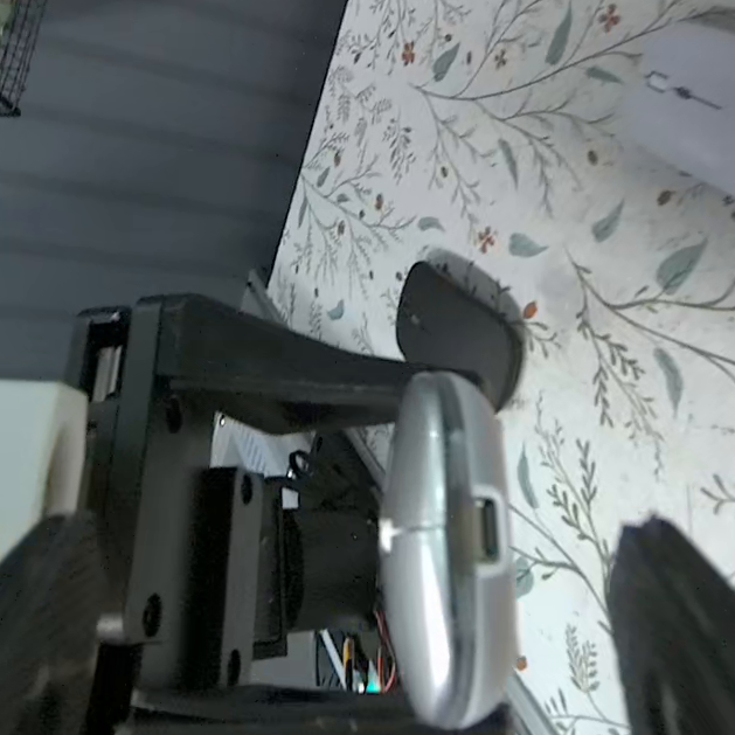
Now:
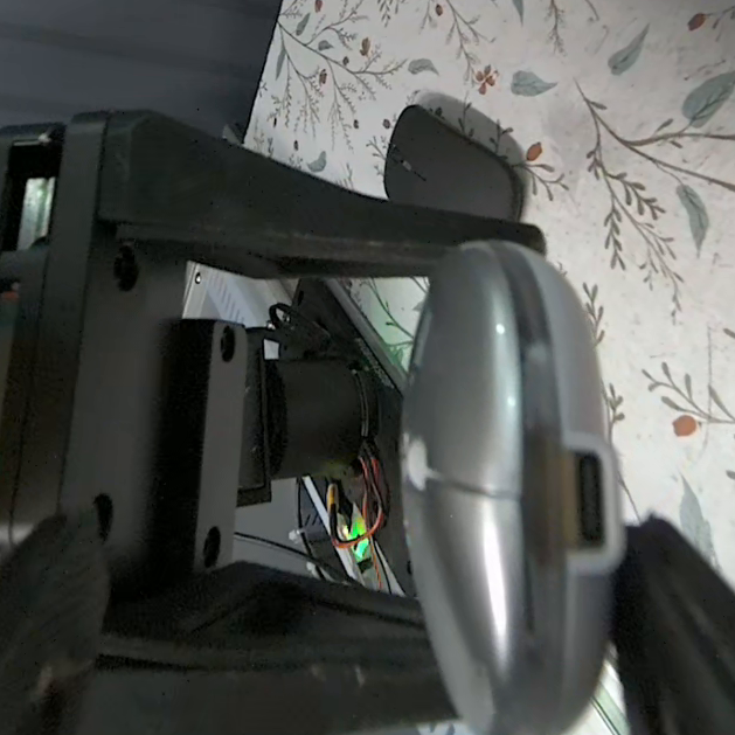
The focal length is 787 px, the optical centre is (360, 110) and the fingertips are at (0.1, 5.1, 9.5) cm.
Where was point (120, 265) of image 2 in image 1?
[170, 413]
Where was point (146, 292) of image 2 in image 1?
[186, 440]
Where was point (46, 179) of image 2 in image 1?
[115, 347]
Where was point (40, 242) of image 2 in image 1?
[111, 396]
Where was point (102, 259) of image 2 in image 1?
[158, 407]
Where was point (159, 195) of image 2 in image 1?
[200, 356]
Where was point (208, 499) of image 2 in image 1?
[230, 624]
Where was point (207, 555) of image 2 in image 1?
[230, 673]
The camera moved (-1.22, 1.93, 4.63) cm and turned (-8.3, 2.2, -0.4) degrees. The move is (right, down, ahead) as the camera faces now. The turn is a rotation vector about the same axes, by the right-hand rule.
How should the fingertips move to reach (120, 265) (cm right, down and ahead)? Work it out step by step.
Same point in image 1: (170, 413)
Lens distortion: small, but non-square pixels can throw off triangulation
Depth ≈ 14.6 cm
Right of the camera ≈ -4.4 cm
Down from the camera ≈ 2.7 cm
Offset = (right, down, depth) - fingertips = (-4.4, 2.7, 14.6) - (0.1, 5.1, 9.5) = (-4.5, -2.4, 5.1) cm
Between the fingers? no
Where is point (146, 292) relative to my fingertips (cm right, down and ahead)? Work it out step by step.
Same point in image 1: (186, 440)
Lens distortion: small, but non-square pixels can throw off triangulation
Depth ≈ 15.3 cm
Right of the camera ≈ -4.2 cm
Down from the camera ≈ 3.3 cm
Offset = (right, down, depth) - fingertips = (-4.2, 3.3, 15.3) - (0.1, 5.1, 9.5) = (-4.3, -1.8, 5.8) cm
Between the fingers? no
